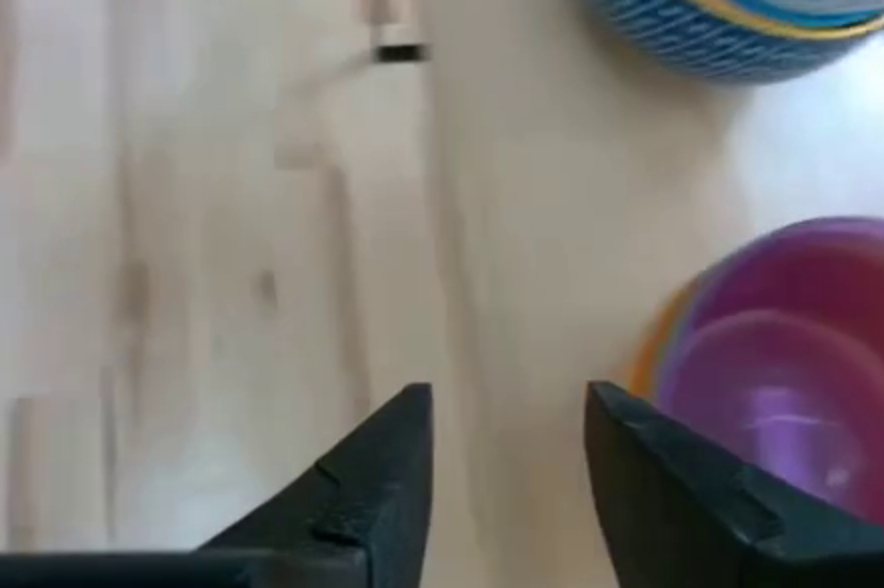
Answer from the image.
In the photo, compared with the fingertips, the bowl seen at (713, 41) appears higher.
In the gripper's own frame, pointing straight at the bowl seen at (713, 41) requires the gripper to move up.
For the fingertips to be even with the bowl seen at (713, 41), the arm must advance 12 cm.
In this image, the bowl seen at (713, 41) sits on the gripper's right.
